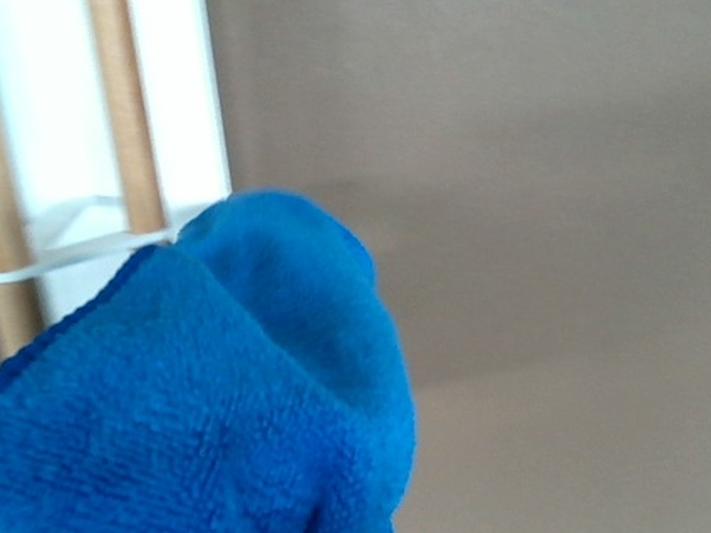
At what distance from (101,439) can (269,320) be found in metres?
0.045

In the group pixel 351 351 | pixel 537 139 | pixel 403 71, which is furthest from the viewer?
pixel 537 139

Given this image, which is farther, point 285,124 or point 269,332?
point 285,124

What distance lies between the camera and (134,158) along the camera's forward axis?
236 millimetres

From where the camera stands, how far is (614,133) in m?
0.377

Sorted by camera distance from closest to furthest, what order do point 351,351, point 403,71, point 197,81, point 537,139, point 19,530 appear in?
point 19,530 → point 351,351 → point 197,81 → point 403,71 → point 537,139

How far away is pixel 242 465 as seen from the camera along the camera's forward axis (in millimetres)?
104

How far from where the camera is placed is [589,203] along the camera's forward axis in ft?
1.264

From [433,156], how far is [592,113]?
0.097m

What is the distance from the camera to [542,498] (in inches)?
17.11

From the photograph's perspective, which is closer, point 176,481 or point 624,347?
point 176,481

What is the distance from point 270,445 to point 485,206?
11.26 inches

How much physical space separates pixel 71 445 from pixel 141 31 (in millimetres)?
260

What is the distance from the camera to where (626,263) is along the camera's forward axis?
40.1cm

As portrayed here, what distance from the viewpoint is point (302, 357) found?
0.418 ft

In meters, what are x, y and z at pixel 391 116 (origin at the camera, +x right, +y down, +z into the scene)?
(0.019, -0.080, 0.347)

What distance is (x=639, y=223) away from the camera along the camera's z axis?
15.58 inches

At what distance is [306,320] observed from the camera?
13.4 centimetres

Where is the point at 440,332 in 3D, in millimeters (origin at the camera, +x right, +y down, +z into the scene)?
(50, 39, 386)

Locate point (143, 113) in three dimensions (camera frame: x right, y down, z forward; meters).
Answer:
(-0.076, -0.055, 0.232)

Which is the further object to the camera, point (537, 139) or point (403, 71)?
point (537, 139)

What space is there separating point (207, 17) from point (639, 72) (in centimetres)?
24.1

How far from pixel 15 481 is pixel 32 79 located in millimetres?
263
